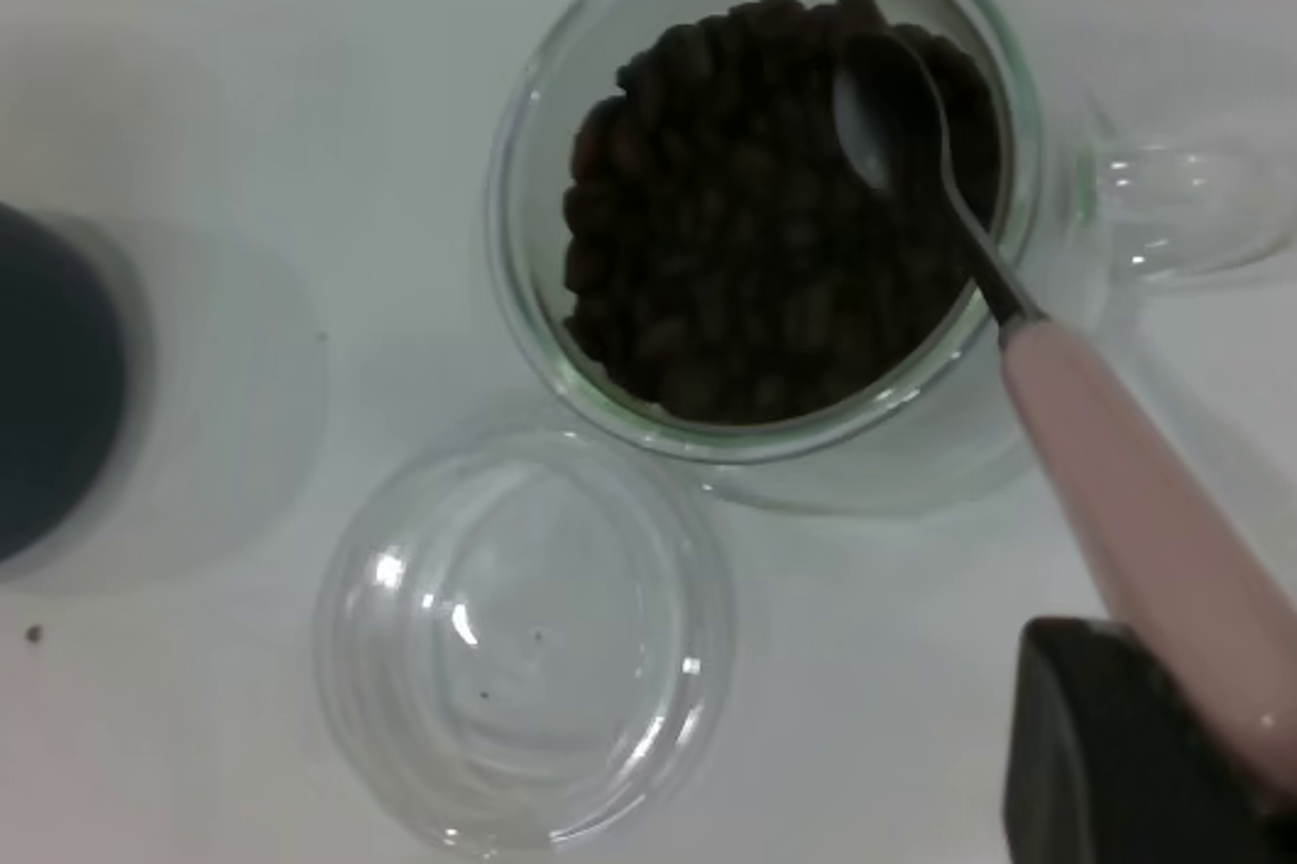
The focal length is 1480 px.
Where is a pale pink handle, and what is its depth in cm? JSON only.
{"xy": [1234, 613], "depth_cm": 11.1}
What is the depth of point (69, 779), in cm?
34.9
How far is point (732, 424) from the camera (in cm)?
23.3
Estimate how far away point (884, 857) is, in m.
0.274
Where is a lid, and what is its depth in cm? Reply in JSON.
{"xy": [522, 647], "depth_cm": 30.9}
